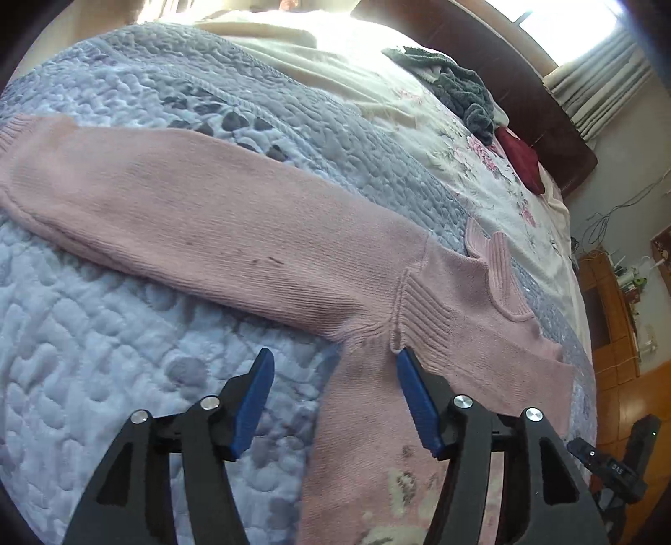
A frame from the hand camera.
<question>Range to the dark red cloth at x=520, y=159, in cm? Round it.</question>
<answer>83</answer>
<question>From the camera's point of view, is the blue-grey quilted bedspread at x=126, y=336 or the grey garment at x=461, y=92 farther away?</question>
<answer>grey garment</answer>
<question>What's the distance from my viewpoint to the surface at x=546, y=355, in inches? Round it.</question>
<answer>13</answer>
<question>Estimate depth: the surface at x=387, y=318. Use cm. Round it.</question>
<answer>20</answer>
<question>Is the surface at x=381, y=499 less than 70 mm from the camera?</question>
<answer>no</answer>
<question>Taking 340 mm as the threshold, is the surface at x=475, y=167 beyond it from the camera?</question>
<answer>yes</answer>
